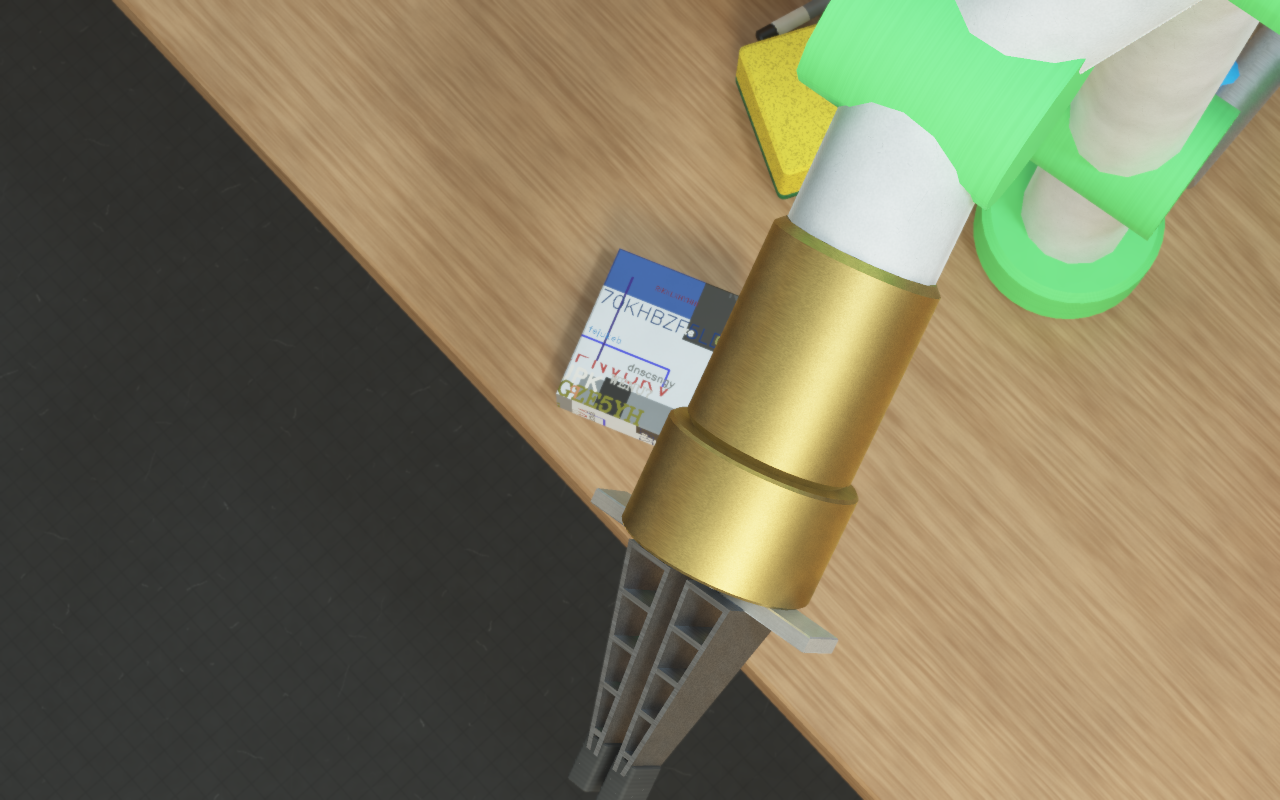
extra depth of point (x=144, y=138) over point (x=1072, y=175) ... 1163 mm
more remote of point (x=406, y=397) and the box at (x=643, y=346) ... Point (x=406, y=397)
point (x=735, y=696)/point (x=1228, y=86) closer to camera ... Point (x=1228, y=86)
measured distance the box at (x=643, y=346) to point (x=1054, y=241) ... 206 mm
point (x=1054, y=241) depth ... 1154 mm
